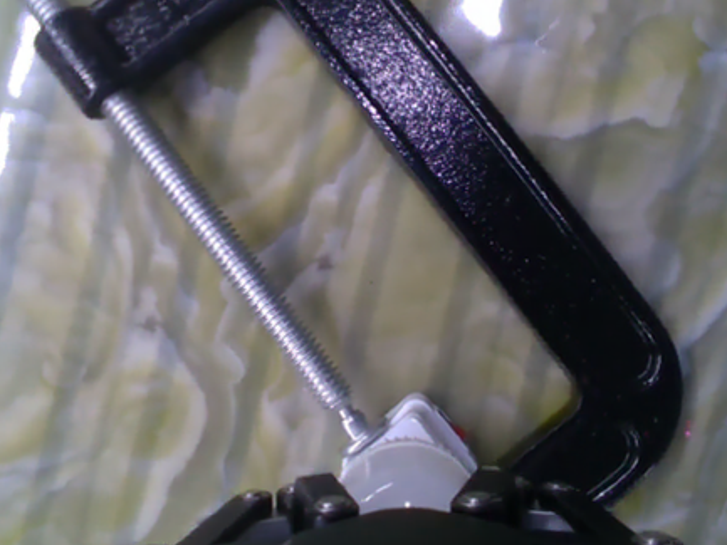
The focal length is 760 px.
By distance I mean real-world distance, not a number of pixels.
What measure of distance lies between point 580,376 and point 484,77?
0.133 m

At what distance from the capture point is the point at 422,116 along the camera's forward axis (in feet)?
1.024

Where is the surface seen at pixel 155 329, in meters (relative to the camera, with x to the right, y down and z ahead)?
(-0.090, 0.025, 0.338)

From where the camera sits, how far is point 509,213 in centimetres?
30.9

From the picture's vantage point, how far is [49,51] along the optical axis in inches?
12.52

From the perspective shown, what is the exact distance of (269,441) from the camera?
1.094 ft

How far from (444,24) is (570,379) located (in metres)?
0.161

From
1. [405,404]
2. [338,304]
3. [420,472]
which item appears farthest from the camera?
[338,304]

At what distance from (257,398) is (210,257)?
0.065 meters

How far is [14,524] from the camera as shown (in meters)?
0.345

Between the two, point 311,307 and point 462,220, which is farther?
point 311,307

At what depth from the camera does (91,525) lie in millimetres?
341

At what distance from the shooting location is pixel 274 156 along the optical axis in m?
0.333

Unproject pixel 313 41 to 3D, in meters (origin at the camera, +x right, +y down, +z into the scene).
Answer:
(-0.021, -0.096, 0.317)

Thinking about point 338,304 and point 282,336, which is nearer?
point 282,336

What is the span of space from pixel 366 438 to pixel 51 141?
0.618 feet

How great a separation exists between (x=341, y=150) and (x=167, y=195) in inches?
2.95

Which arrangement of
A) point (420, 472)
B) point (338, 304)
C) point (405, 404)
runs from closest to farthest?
point (420, 472)
point (405, 404)
point (338, 304)

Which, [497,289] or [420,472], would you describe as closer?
[420,472]

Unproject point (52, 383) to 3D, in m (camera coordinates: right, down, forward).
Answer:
(-0.135, 0.048, 0.343)

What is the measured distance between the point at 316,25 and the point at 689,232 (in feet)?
0.587

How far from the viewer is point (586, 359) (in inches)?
12.05

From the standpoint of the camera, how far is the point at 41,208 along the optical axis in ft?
1.126
